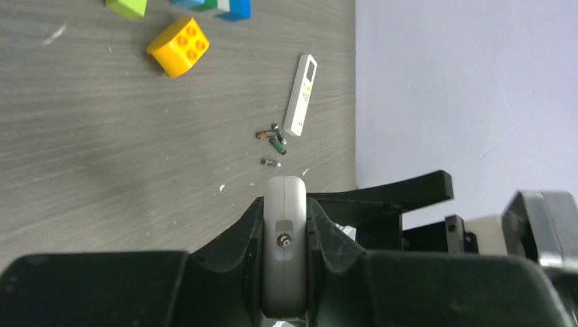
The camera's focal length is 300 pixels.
1. The orange block located at (179, 45) width (inches)?
2.2
2. Which is farther out, the orange block located at (179, 45) or the white remote control located at (307, 64)?
white remote control
3. The light green block located at (133, 13) — depth (inches)?
10.6
